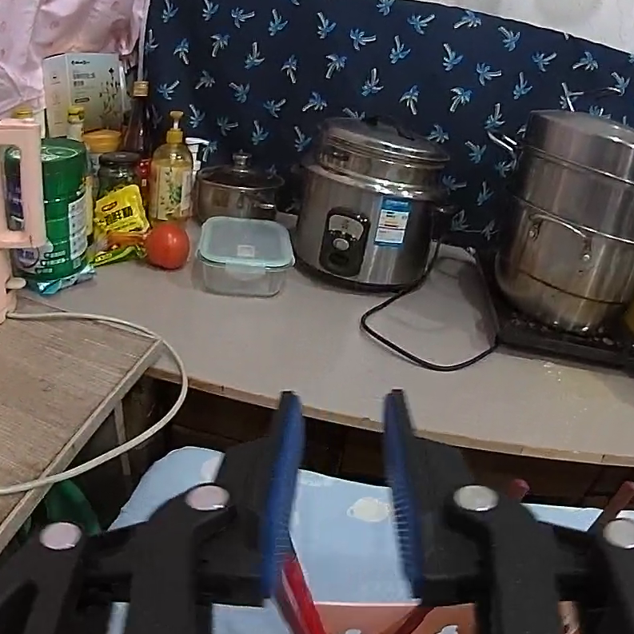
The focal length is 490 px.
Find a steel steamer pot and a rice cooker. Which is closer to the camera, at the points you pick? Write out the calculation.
Steel steamer pot: pixel (596, 188), depth ≈ 63.0 cm
Rice cooker: pixel (369, 224), depth ≈ 76.7 cm
Depths: 63.0 < 76.7
Closer to the camera: steel steamer pot
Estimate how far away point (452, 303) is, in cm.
85.8
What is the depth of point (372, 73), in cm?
95.4
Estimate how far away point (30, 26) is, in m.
0.652
